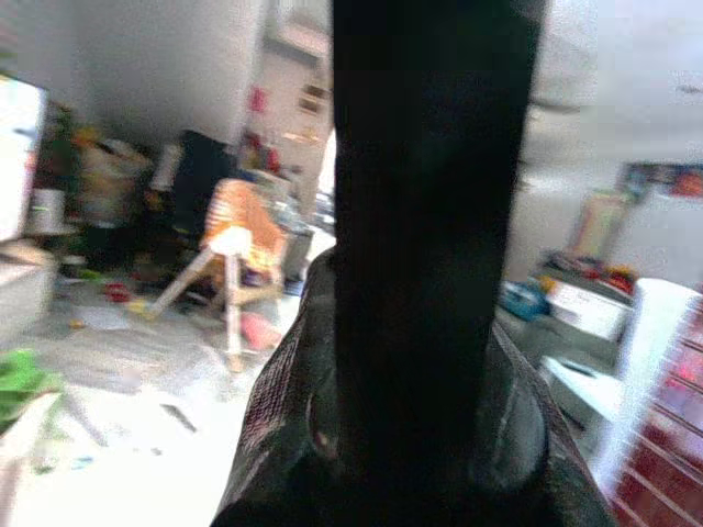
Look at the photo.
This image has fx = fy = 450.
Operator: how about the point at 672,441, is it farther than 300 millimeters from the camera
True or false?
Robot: True
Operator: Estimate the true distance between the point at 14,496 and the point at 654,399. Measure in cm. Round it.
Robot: roughly 119 centimeters
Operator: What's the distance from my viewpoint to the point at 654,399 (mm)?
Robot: Looks like 654 millimeters.
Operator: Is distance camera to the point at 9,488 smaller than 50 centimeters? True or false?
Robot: False
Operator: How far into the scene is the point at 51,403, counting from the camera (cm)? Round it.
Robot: Around 90 centimeters.
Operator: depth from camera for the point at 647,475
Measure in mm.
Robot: Looks like 605 millimeters.
